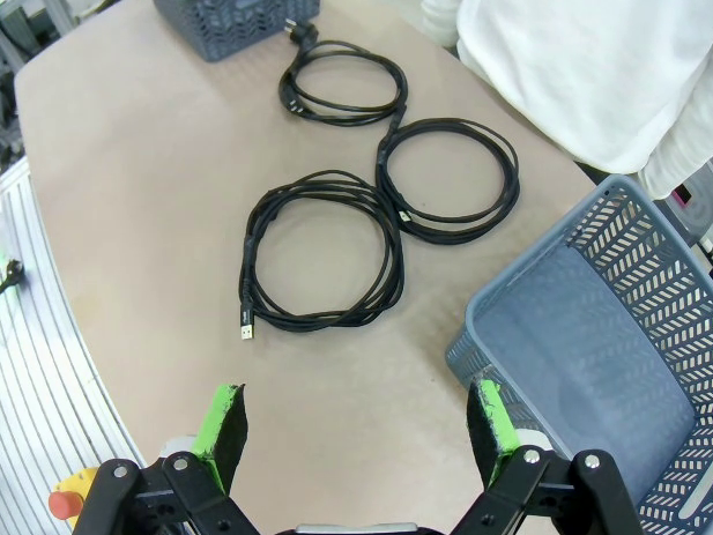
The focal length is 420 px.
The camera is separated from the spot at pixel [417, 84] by 51.7 centimetres.
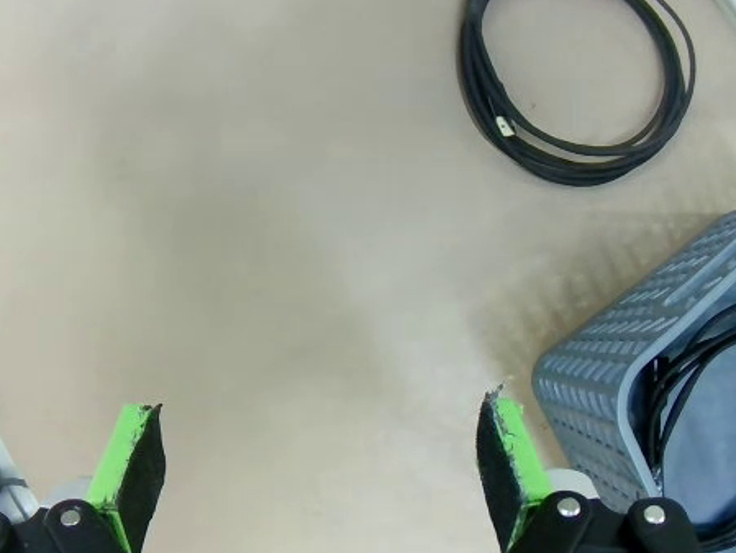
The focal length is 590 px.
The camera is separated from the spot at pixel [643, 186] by 35.8 centimetres.
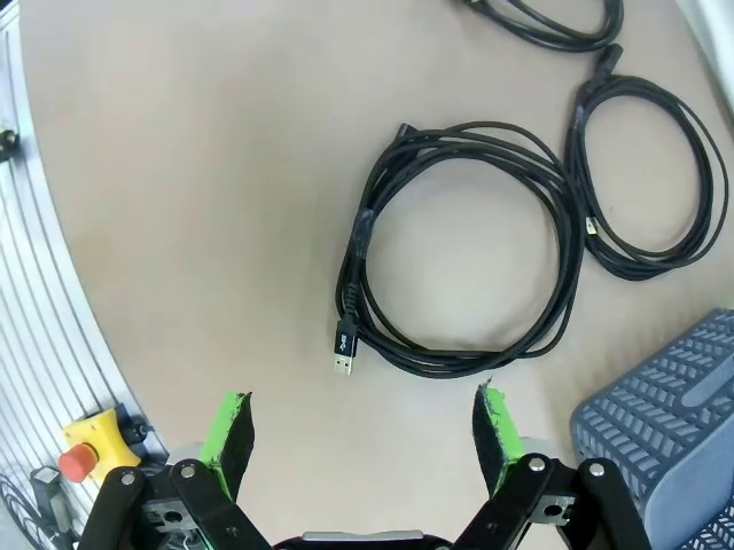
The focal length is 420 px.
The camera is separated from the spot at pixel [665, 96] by 25.6 centimetres.
